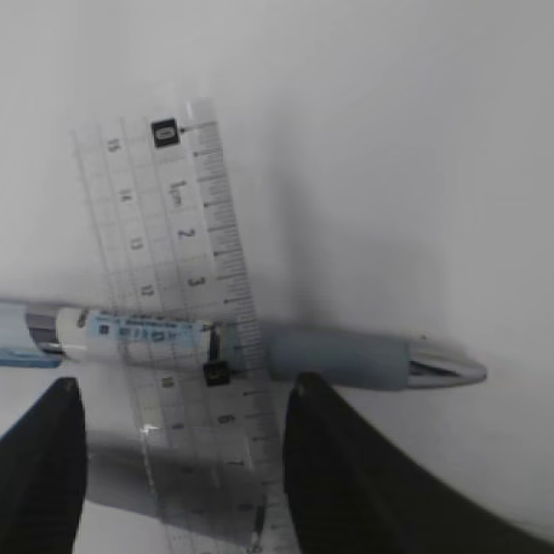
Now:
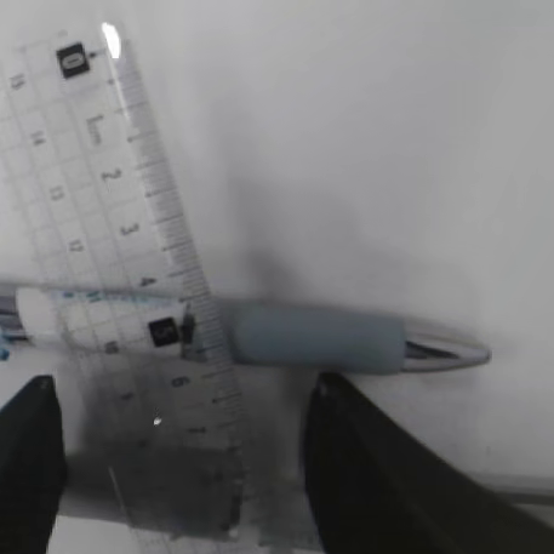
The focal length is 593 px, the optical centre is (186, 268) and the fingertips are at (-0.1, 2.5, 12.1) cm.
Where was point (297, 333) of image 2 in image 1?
[317, 353]
